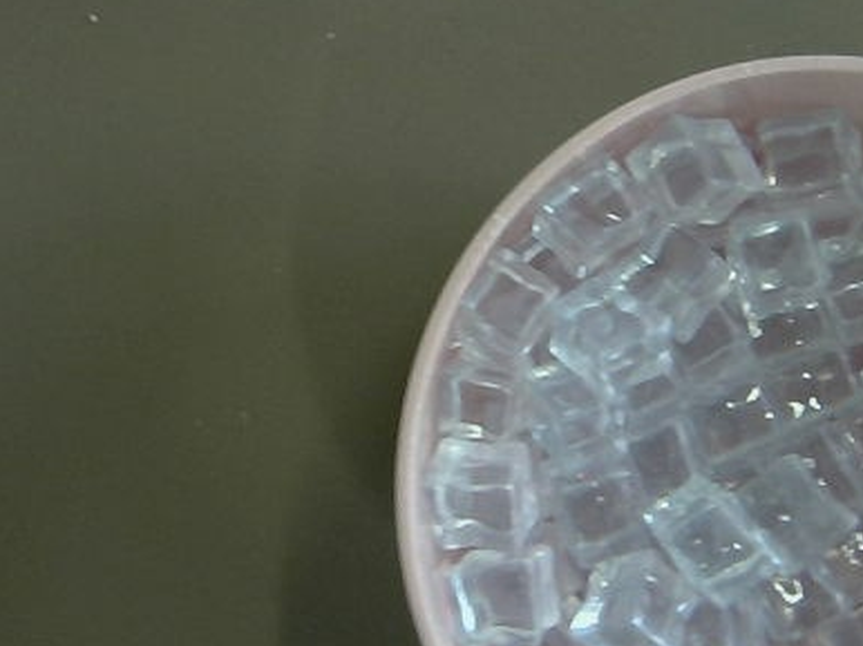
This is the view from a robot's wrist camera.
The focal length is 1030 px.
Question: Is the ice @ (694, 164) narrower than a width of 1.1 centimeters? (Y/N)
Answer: N.

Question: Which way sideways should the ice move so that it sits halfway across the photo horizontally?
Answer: Left.

